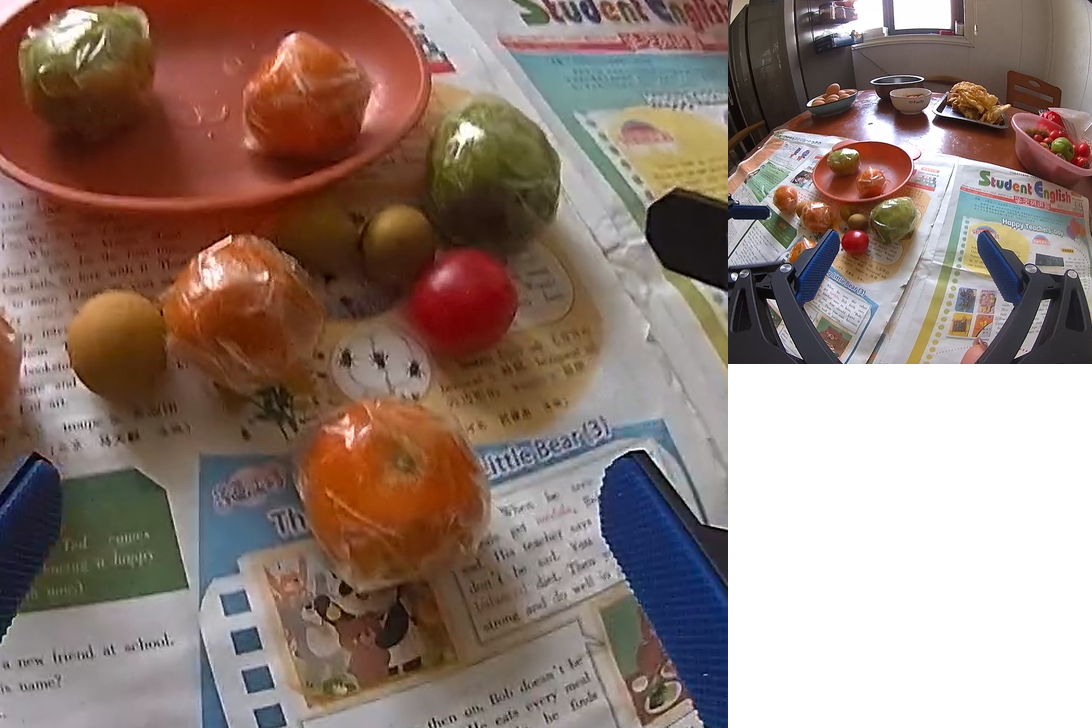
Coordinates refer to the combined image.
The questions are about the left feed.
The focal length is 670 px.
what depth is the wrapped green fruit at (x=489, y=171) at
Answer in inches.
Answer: 7.4 inches
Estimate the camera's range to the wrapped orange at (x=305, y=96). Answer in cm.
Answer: 19.3 centimetres
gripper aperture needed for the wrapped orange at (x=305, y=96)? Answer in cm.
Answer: 3.8 centimetres
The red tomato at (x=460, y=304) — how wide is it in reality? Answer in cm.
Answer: 3.2 centimetres
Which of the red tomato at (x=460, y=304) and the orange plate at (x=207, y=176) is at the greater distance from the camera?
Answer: the orange plate
